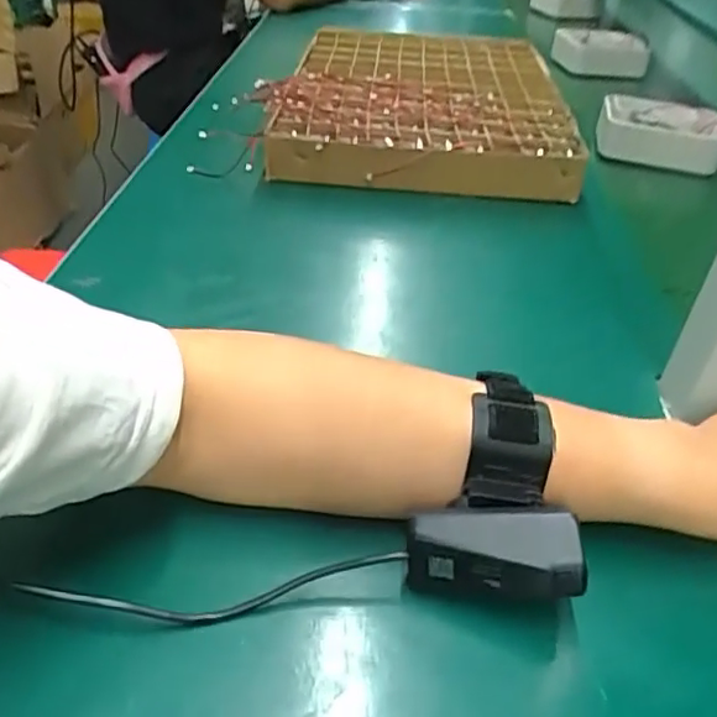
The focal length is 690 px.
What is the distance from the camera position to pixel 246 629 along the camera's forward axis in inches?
11.03

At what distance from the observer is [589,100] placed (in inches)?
40.63

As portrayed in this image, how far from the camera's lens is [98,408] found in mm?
248

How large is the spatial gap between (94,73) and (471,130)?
1.178 metres

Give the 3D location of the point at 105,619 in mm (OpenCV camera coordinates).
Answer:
(-100, 104, 273)

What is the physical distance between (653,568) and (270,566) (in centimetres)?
17.0

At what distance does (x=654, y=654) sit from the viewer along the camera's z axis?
27.8 cm

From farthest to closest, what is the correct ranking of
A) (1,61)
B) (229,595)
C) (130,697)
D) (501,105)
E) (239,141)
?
(1,61)
(501,105)
(239,141)
(229,595)
(130,697)

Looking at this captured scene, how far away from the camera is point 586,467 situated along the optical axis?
295 mm

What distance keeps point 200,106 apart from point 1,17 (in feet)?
5.263

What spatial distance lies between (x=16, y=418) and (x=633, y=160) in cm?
70.1

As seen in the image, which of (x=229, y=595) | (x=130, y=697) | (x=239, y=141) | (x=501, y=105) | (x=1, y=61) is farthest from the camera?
(x=1, y=61)

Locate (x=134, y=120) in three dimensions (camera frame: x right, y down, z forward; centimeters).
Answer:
(-50.7, -53.8, 155.4)

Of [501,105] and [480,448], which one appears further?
[501,105]

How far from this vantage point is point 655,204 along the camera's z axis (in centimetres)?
66.8

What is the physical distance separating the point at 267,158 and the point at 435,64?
32.6 centimetres

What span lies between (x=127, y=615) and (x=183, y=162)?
0.485m

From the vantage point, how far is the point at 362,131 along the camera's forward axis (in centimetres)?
64.5

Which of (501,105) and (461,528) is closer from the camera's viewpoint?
(461,528)

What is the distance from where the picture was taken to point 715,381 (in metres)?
0.366

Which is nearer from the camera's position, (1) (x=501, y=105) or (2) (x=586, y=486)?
(2) (x=586, y=486)

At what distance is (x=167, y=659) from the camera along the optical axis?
0.268 metres

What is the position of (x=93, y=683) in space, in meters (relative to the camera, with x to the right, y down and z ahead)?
(-0.099, 0.122, 0.257)
